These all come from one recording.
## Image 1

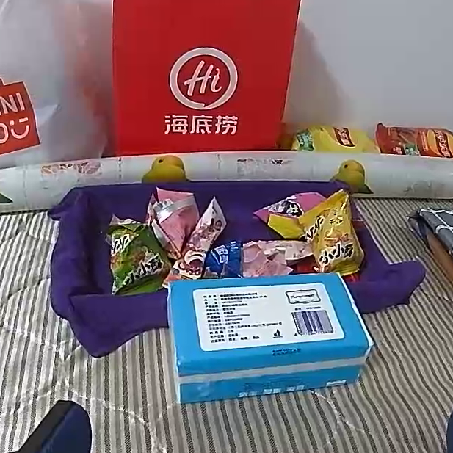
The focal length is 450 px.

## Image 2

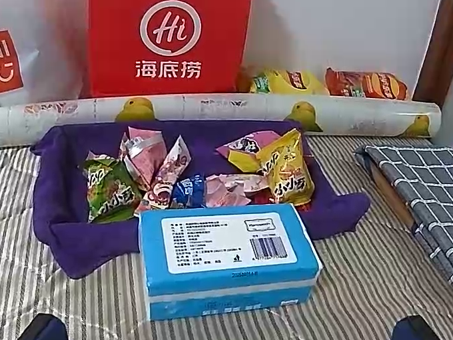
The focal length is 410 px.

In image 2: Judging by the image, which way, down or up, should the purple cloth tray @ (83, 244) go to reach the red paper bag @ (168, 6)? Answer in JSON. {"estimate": "up"}
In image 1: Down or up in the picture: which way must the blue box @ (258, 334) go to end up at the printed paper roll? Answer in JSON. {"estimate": "up"}
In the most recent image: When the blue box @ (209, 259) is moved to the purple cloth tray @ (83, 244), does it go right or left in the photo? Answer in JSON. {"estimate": "left"}
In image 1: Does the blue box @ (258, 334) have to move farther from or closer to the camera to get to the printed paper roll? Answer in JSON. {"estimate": "farther"}
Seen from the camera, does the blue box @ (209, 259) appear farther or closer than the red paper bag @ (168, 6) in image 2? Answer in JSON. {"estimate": "closer"}
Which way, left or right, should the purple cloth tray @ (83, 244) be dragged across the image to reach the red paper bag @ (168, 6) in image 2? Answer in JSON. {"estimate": "right"}
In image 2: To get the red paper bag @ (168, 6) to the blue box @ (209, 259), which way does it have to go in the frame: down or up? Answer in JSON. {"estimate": "down"}
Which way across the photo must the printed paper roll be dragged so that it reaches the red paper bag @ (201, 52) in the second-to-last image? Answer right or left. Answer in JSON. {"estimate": "left"}
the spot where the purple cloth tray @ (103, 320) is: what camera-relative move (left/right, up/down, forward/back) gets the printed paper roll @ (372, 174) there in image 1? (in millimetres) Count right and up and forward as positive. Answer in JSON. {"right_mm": -290, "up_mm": -183, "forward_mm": -236}
